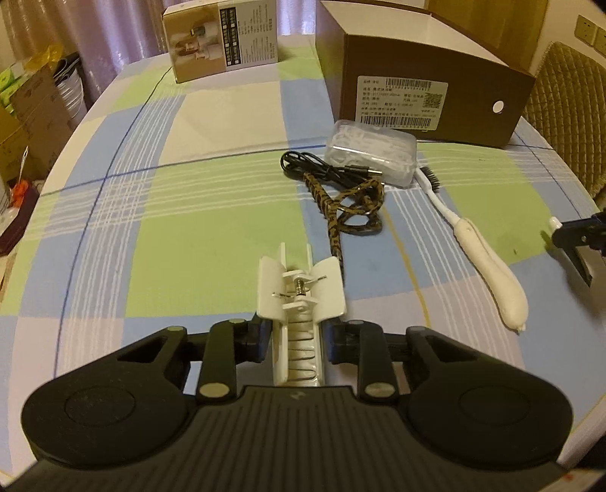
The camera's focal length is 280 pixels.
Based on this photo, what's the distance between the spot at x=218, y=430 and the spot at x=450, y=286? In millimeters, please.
Approx. 198 mm
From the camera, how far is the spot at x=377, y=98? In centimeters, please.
Approx. 25.8 cm
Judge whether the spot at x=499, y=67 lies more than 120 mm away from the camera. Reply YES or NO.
YES
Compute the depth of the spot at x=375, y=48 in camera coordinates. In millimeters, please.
Approx. 210 mm
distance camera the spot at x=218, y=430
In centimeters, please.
Approx. 4.7 cm
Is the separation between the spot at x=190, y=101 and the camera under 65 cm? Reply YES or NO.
YES
